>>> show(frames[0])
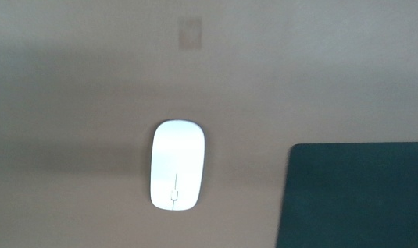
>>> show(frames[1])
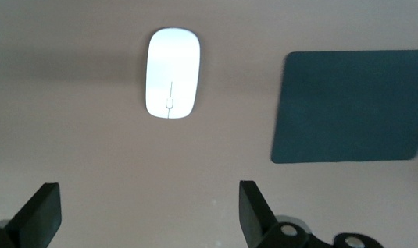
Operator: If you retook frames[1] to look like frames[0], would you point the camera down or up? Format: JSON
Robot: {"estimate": "up"}
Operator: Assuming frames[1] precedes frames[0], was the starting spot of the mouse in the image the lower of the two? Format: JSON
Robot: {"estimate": "no"}
